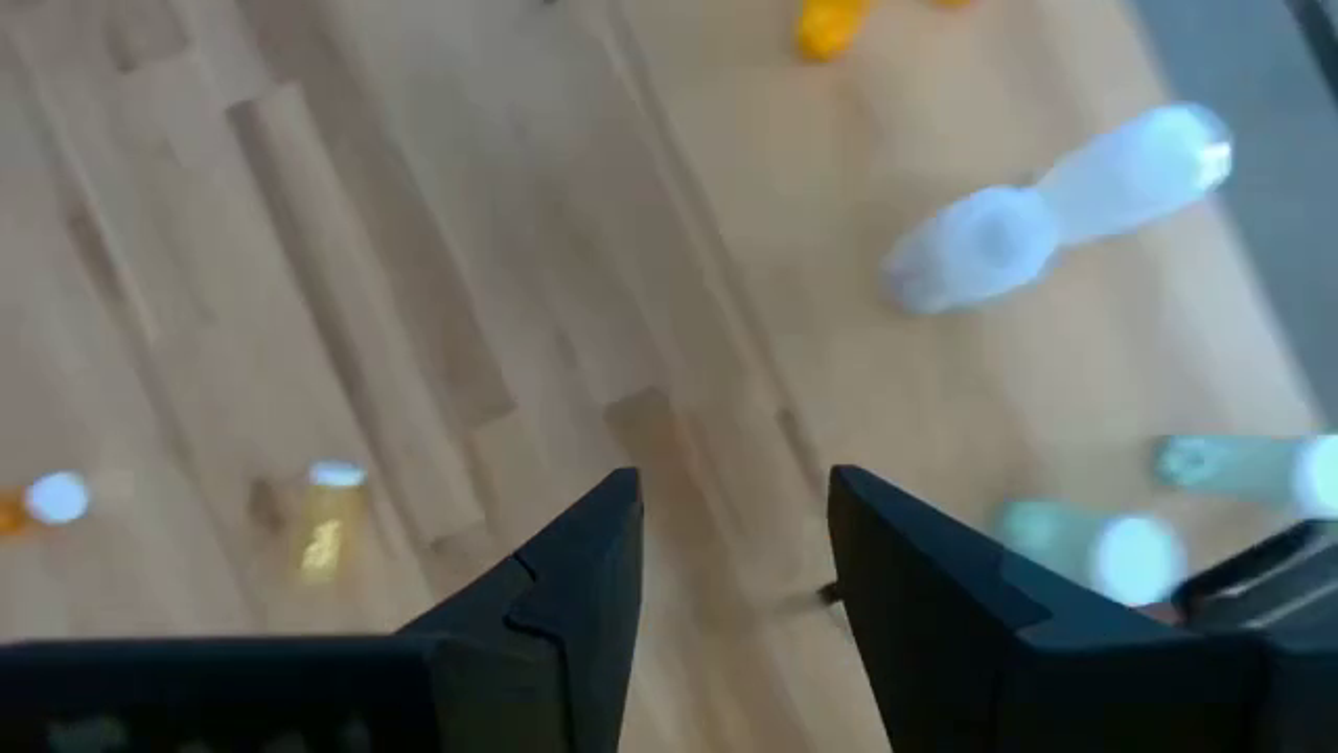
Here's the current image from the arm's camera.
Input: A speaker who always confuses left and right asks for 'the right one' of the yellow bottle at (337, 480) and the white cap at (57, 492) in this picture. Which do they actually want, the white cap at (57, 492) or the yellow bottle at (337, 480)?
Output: the white cap
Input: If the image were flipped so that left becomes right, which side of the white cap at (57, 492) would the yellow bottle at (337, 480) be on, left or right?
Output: left
